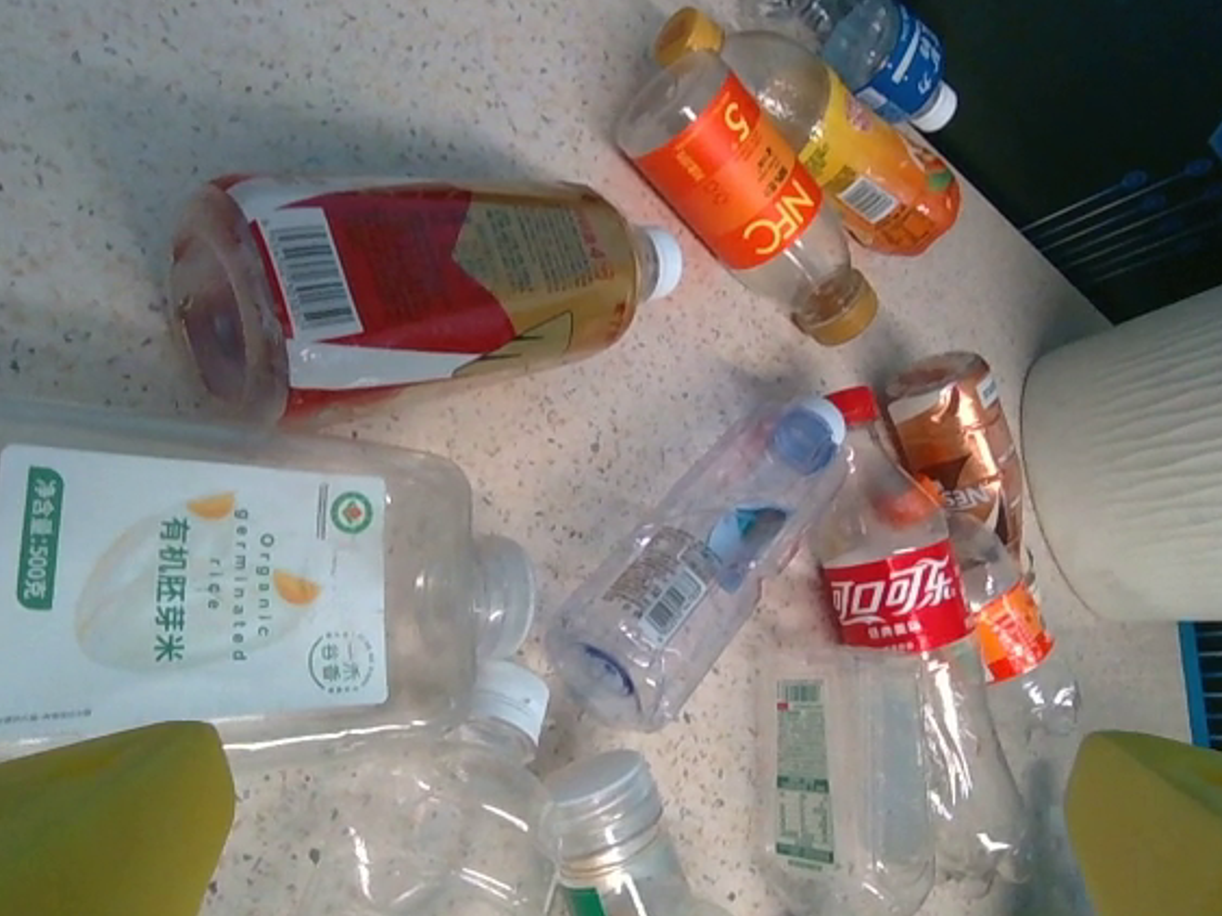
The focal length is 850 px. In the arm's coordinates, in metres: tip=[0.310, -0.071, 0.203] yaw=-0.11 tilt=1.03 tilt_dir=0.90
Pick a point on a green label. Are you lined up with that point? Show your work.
Green label: at (37, 556)
Spot straight below the gripper: (242, 757)
Error right in the image ≈ -0.048 m
Error up in the image ≈ 0.039 m
Image right, in the arm's axes = (cos(yaw), sin(yaw)) = (cos(-0.11), sin(-0.11)) = (0.994, -0.110)
Image up, in the arm's axes = (-sin(yaw), cos(yaw)) = (0.110, 0.994)
Move = error right × image right + error up × image up = -0.048 × (0.994, -0.110) + 0.039 × (0.110, 0.994) = (-0.043, 0.044) m
Target = tip + move = (0.310, -0.071) + (-0.043, 0.044) = (0.267, -0.027) m
Distance to move = √((-0.043)² + 0.044²) = 0.062 m
Lined up (within 0.02 m)? 0.062 ≥ 0.02, so no
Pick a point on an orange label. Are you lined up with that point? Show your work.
Orange label: at (736, 183)
Spot straight below the gripper: (242, 757)
Error right in the image ≈ 0.172 m
Error up in the image ≈ 0.240 m
Image right, in the arm's axes = (cos(yaw), sin(yaw)) = (cos(-0.11), sin(-0.11)) = (0.994, -0.110)
Image up, in the arm's axes = (-sin(yaw), cos(yaw)) = (0.110, 0.994)
Move = error right × image right + error up × image up = 0.172 × (0.994, -0.110) + 0.240 × (0.110, 0.994) = (0.197, 0.220) m
Target = tip + move = (0.310, -0.071) + (0.197, 0.220) = (0.507, 0.149) m
Distance to move = √(0.197² + 0.220²) = 0.295 m
Lined up (within 0.02 m)? 0.295 ≥ 0.02, so no
